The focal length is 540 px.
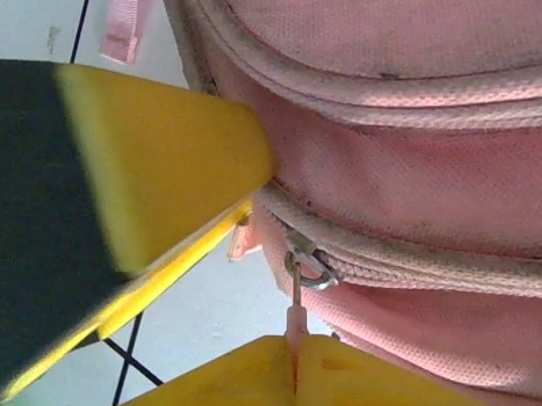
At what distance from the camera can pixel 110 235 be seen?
0.258 ft

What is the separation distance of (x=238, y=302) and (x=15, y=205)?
0.535 ft

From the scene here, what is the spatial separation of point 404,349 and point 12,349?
0.083m

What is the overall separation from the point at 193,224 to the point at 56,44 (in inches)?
10.36

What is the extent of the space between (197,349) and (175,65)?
0.131m

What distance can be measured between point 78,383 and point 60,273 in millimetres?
250

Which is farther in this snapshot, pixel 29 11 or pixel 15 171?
pixel 29 11

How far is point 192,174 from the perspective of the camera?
90 mm

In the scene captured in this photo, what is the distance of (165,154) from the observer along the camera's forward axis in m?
0.087

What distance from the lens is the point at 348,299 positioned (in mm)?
129

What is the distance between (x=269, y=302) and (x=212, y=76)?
0.379ft

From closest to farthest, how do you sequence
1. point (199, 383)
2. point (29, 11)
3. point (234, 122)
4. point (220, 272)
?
point (199, 383), point (234, 122), point (220, 272), point (29, 11)

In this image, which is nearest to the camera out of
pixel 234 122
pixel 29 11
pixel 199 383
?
pixel 199 383

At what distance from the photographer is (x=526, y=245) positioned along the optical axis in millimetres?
101

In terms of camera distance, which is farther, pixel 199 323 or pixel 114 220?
pixel 199 323

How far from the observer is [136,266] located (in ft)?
0.259

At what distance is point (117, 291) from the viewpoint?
0.078 m

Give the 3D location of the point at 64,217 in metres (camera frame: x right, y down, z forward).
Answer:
(-0.030, 0.002, 0.078)

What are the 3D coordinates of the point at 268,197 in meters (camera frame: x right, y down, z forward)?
(-0.001, -0.001, 0.124)

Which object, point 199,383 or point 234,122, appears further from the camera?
point 234,122

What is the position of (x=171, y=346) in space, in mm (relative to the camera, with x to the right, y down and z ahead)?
(-46, 67, 256)

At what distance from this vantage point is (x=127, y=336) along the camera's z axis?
10.82 inches

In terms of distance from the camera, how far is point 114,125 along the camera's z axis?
8.2cm
